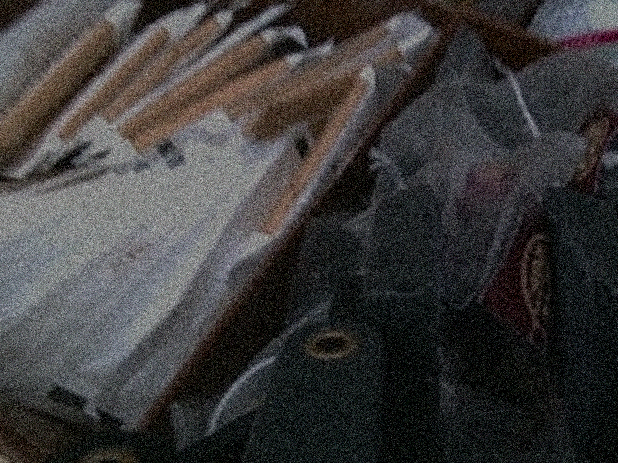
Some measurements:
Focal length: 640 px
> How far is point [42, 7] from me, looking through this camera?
7.2 inches.
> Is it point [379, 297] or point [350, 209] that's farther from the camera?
Point [350, 209].
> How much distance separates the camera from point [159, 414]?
4.8 inches.
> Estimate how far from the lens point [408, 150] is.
5.1 inches.
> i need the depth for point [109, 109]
7.0 inches.
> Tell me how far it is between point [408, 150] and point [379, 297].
2.4 inches.
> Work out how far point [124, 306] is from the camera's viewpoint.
5.3 inches.
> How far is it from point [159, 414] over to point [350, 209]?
2.1 inches.
